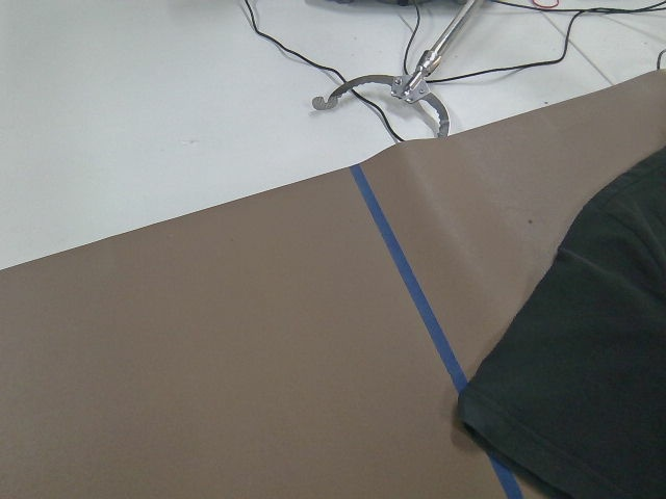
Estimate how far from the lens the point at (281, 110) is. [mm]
645
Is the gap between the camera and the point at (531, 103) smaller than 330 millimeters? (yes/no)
no
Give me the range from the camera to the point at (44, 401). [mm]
354
